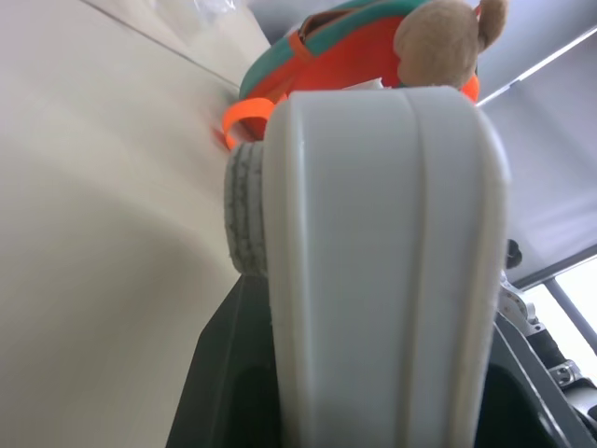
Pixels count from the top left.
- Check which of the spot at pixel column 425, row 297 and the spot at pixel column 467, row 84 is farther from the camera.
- It's the spot at pixel column 467, row 84.
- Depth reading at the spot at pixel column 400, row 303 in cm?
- Estimated at 6.7 cm.
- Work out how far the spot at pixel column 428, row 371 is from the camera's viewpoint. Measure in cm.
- 6.8 cm, roughly.
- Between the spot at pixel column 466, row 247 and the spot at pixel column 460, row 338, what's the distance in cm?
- I'd say 1.7 cm.
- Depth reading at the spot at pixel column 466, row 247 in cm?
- It's about 6.4 cm away.
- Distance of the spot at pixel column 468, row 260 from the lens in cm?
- 6.4 cm.
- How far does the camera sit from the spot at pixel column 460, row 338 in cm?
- The depth is 6.7 cm.
